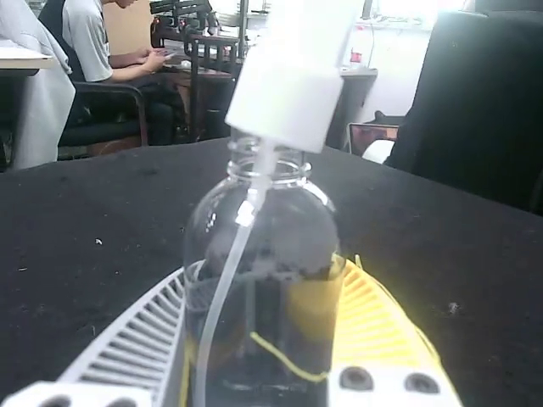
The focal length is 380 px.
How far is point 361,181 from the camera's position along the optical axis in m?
0.39

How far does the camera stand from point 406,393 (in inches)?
2.87

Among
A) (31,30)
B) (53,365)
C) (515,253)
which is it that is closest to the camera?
(53,365)

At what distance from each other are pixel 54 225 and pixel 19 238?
0.076ft

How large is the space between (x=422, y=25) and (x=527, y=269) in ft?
6.79

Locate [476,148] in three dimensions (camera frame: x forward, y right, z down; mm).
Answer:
(513, 285, -66)

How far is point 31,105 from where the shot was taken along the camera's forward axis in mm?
1256

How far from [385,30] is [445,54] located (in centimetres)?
182.2

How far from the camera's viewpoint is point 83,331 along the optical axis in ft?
0.57

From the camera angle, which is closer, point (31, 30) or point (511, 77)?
point (511, 77)

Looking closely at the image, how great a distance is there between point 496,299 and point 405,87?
6.806ft

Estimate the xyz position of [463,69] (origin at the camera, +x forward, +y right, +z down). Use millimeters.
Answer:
(505, 264, -168)

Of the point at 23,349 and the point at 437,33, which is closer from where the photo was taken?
the point at 23,349

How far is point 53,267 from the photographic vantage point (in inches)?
8.45

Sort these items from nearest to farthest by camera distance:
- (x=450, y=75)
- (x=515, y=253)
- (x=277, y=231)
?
(x=277, y=231) < (x=515, y=253) < (x=450, y=75)

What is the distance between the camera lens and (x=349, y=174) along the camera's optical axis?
412 mm

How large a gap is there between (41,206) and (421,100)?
1.708 feet

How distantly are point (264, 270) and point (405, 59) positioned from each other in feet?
7.44

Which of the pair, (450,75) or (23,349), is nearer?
(23,349)

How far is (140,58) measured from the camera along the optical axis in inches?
76.02

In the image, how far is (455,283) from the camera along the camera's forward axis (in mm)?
245

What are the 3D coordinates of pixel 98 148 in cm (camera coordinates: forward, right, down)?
(179.3, -75.3, -22.9)

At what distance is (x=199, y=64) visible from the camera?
199.3 cm
